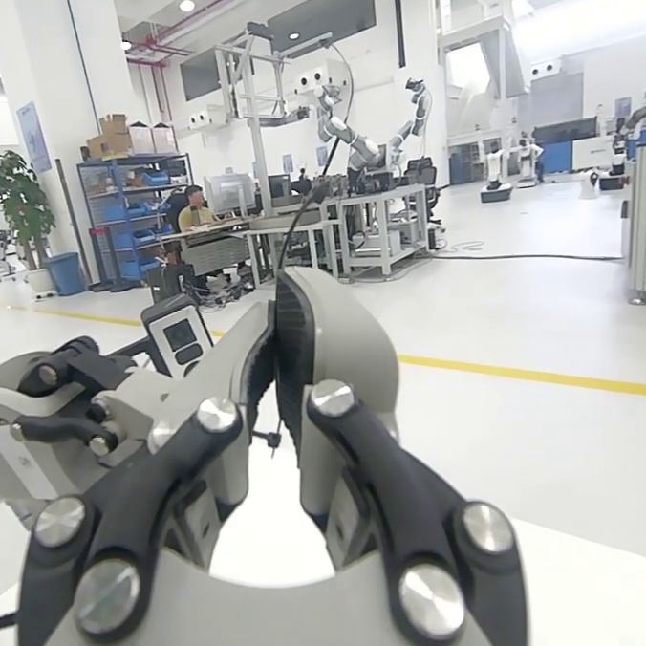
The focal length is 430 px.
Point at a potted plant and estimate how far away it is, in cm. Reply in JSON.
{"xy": [18, 190], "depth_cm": 457.4}
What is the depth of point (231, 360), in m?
0.102
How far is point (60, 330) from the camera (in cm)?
379.0
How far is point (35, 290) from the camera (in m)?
5.182
